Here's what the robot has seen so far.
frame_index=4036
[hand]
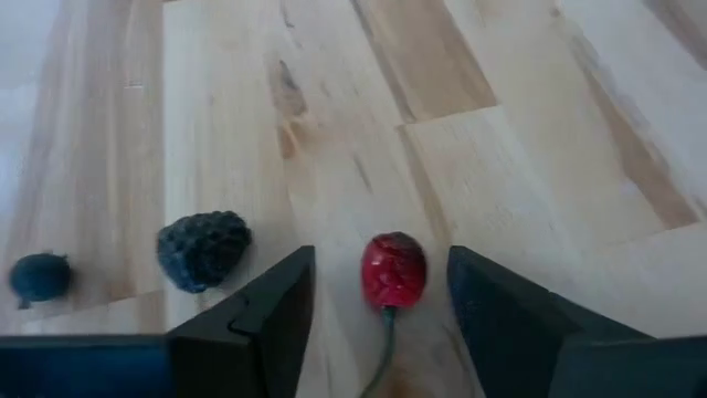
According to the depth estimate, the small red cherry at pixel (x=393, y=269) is 96 mm from the camera.
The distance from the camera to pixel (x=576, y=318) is 64 mm.
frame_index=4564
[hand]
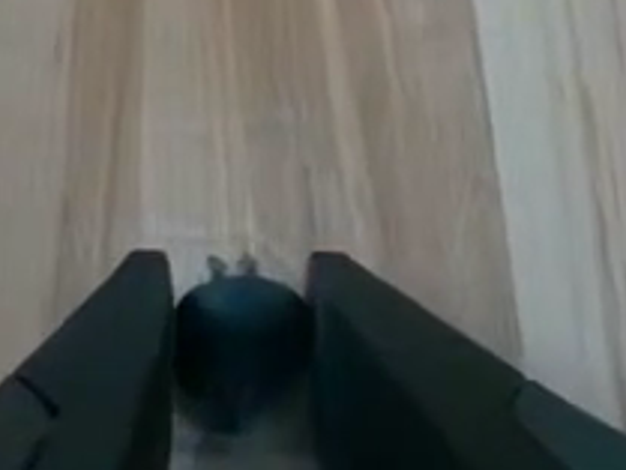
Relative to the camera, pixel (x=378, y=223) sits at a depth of 116 mm.
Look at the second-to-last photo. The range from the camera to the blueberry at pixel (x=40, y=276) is 106 mm.
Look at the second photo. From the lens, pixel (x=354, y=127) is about 119 mm away.
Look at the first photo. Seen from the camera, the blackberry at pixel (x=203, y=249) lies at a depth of 100 mm.
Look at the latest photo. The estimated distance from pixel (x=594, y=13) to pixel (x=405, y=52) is 26 mm.
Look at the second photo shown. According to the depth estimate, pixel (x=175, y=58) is 118 mm from the camera.
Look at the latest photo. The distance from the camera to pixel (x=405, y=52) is 124 mm.
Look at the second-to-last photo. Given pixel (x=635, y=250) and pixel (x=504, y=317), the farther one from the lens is pixel (x=635, y=250).
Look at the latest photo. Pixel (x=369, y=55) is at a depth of 122 mm.
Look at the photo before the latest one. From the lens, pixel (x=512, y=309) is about 72 mm away.
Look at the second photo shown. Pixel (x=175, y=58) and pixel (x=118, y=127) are 12 mm apart.
